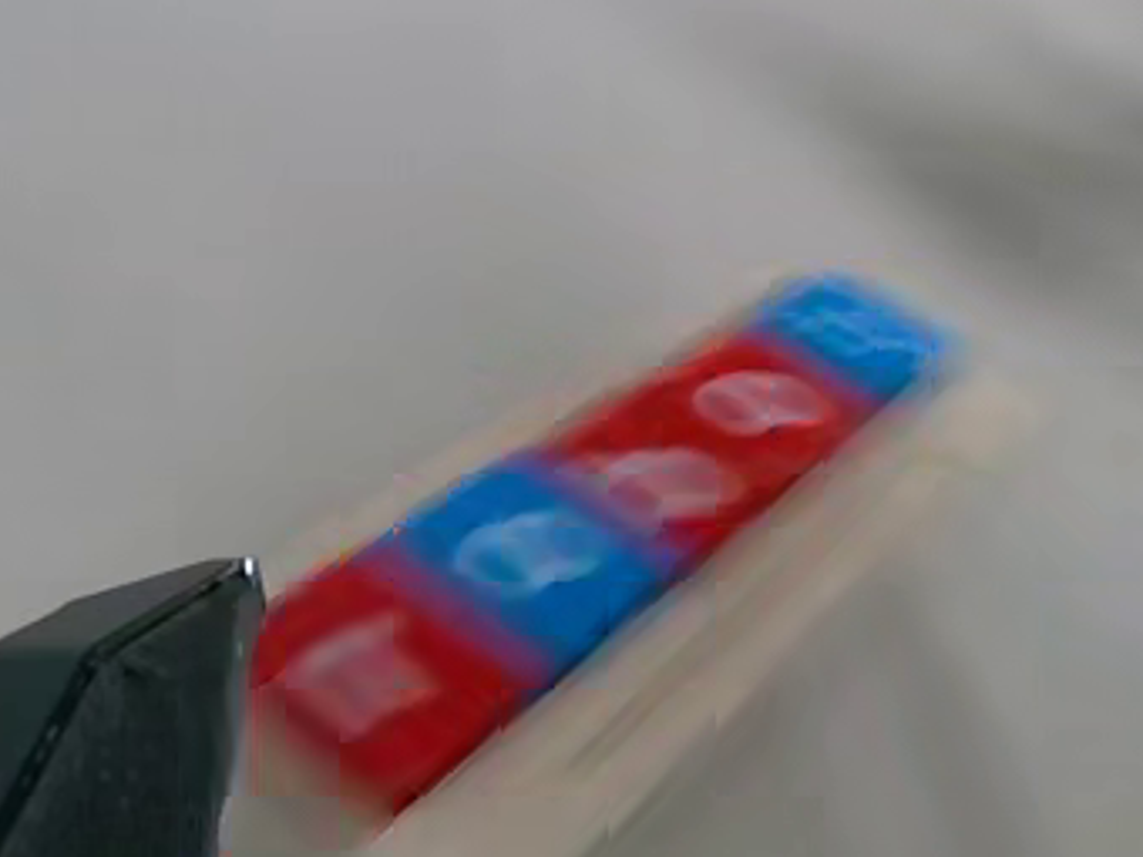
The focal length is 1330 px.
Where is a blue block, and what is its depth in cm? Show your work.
Pixel: (845, 324)
Edge pixels: (785, 290), (929, 377)
Apparent span = √((929 - 785)² + (377 - 290)²) = 168 px
Physical span ≈ 3.3 cm
Depth = focal length × physical span / apparent span = 1330 × 3.3 / 168 = 26.1 cm
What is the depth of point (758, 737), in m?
0.19
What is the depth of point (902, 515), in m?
0.24
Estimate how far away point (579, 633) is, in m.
0.19
